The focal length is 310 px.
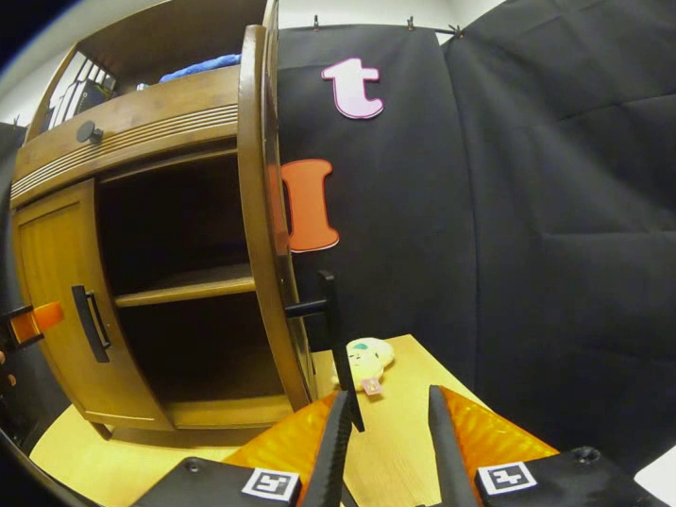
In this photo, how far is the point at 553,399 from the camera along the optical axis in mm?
670

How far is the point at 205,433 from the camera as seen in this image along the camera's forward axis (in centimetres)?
53.6

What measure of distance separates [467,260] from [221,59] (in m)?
1.076

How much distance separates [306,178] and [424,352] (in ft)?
2.577

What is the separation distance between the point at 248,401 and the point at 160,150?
0.552 metres

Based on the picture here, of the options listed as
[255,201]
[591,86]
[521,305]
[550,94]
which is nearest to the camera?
[255,201]

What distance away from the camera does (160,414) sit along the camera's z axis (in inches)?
17.61

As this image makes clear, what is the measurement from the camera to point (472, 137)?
1.008 metres

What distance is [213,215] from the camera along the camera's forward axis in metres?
0.837

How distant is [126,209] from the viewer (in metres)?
0.772

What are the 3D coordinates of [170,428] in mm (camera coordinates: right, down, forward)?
(-365, 394, 452)

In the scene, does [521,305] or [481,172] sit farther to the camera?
[481,172]

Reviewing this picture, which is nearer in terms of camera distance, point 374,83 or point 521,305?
point 521,305

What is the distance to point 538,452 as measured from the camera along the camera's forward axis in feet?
0.198

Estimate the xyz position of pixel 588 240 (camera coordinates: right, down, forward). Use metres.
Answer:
(0.651, -0.047, 0.590)

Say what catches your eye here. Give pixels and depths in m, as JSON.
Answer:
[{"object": "small plush toy", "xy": [367, 360], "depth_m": 0.798}]

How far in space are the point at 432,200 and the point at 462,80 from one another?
2.049ft

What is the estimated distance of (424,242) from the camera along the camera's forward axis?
108.0cm
